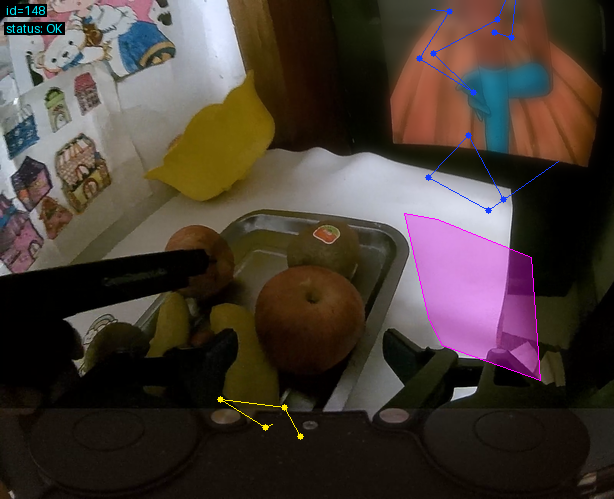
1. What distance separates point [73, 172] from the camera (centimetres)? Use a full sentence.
Measured from the camera, point [73, 172] is 28.3 cm away.
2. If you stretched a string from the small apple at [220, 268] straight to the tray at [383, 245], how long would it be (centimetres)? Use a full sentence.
distance from the small apple at [220, 268] to the tray at [383, 245] is roughly 15.8 cm
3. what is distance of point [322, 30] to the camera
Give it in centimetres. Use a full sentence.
Looking through the camera, point [322, 30] is about 47.9 cm away.
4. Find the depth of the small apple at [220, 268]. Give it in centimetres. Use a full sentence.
The z-distance from the camera to the small apple at [220, 268] is 23.8 cm.
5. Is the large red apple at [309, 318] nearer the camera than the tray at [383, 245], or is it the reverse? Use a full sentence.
Of the large red apple at [309, 318] and the tray at [383, 245], the camera is closer to the large red apple.
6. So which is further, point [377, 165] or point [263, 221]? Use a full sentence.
Measured from the camera, the farther of point [377, 165] and point [263, 221] is point [377, 165].
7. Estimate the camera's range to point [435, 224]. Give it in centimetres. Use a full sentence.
From the lens, point [435, 224] is about 30.9 cm away.
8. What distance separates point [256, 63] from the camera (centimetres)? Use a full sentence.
The camera depth at point [256, 63] is 41.3 cm.
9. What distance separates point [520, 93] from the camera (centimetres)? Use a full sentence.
The estimated depth of point [520, 93] from the camera is 46.2 cm.
